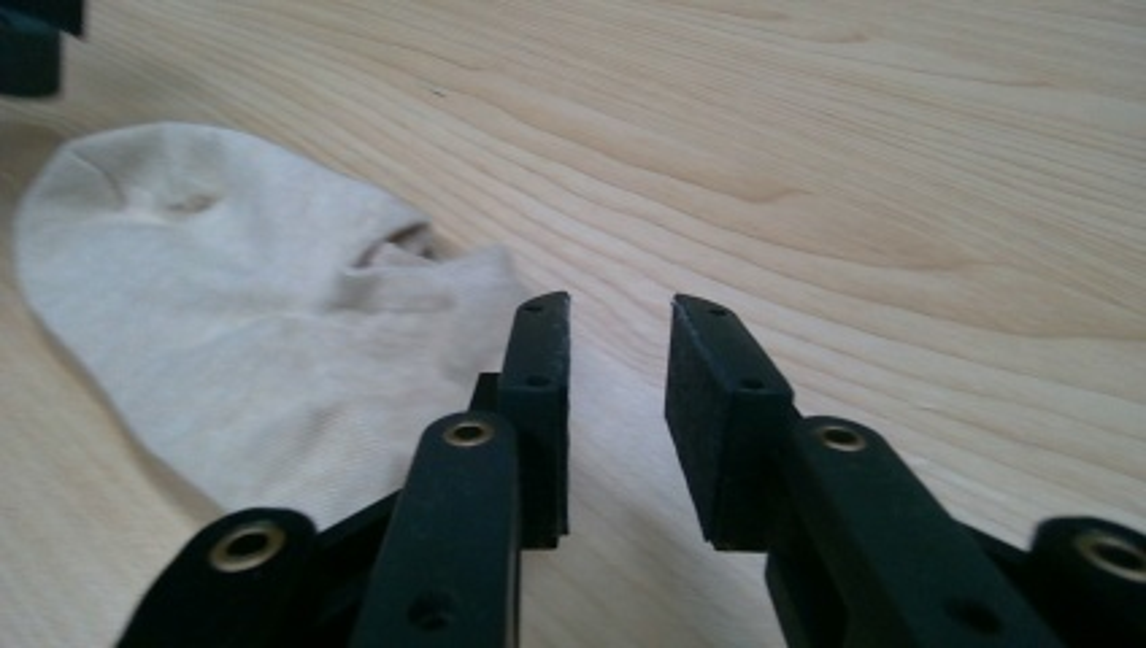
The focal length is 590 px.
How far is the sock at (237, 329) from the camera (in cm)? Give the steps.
Actual size ≈ 8.7 cm
Edge pixels: (171, 467), (316, 165)
Size in pixels = √((316 - 171)² + (467 - 165)²) = 335 px
Depth = focal length × actual size / size in pixels = 590 × 8.7 / 335 = 15.3 cm
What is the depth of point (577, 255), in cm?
17.3
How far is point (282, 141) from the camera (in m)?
0.215
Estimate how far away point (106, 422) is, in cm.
14.9
